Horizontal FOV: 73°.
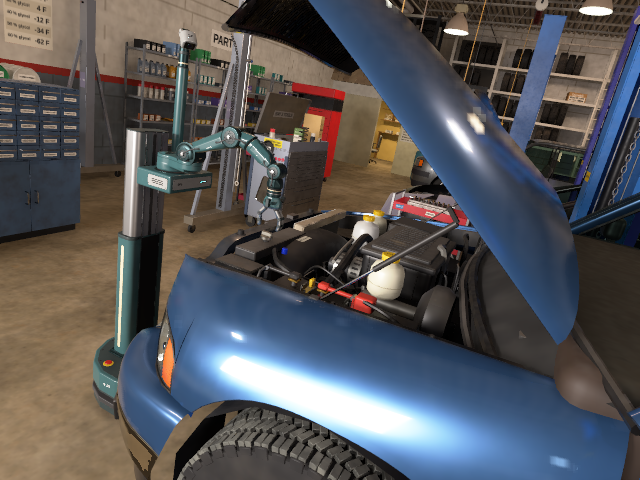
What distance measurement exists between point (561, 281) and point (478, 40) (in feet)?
53.268

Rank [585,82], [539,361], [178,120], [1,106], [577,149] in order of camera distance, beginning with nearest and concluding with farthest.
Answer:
[539,361] → [178,120] → [1,106] → [577,149] → [585,82]

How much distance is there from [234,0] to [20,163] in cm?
649.3

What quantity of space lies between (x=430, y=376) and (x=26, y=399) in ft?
7.022

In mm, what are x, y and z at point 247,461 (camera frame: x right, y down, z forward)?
(-193, 591, 1146)

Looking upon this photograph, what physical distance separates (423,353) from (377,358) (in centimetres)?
11.1

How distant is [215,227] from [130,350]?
12.529 feet

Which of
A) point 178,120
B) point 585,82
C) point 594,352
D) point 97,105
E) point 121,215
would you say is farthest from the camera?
point 585,82

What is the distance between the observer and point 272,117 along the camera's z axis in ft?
17.596

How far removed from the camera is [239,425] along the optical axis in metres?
1.245

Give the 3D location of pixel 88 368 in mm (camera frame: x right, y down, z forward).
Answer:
(-1322, 734, 2454)

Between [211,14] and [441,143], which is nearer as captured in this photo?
[441,143]

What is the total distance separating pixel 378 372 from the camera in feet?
3.365

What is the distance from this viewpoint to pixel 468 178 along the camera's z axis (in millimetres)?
1025

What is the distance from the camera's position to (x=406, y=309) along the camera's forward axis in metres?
1.475

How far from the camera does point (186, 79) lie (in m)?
2.020

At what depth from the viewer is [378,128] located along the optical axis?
16.827 m

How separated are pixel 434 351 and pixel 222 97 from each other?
174.25 inches

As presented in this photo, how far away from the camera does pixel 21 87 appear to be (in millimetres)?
3553

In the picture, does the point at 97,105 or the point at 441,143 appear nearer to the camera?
the point at 441,143

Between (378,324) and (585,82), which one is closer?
(378,324)

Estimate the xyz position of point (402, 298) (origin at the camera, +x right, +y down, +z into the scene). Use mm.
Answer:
(365, 259, 1900)

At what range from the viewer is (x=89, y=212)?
499.8cm
